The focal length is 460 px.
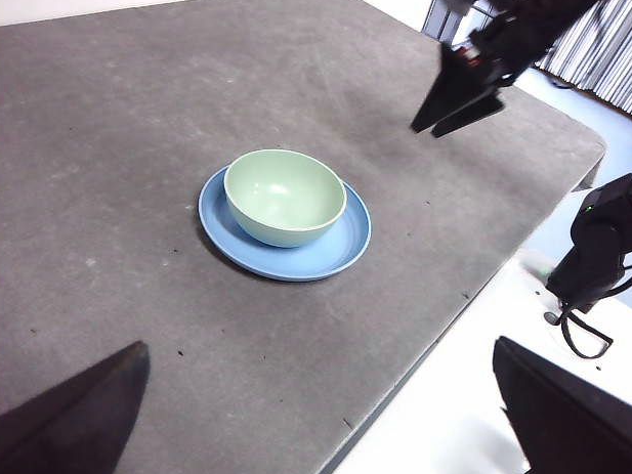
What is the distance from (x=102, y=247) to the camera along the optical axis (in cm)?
47.7

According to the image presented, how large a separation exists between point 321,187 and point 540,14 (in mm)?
282

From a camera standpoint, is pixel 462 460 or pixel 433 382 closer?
pixel 462 460

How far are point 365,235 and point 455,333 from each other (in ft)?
0.480

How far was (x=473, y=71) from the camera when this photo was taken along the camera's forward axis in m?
0.473

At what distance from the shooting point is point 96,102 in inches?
25.36

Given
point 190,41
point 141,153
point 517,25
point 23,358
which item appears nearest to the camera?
point 23,358

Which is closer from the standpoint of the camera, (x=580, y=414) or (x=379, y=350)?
(x=580, y=414)

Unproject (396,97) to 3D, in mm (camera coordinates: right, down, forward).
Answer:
(147, -254, 848)

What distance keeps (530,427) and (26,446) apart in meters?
0.099

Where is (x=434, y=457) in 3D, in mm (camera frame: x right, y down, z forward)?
(101, 187, 394)

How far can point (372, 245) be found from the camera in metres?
0.566

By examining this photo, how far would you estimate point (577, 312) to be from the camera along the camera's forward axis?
54.4 centimetres

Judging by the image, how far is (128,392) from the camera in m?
0.111

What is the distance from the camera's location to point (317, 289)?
0.499m

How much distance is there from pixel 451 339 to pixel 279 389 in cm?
19.3

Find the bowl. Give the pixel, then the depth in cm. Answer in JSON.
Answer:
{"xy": [284, 195], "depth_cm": 57.1}

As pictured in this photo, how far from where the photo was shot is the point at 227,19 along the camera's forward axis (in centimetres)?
92.1
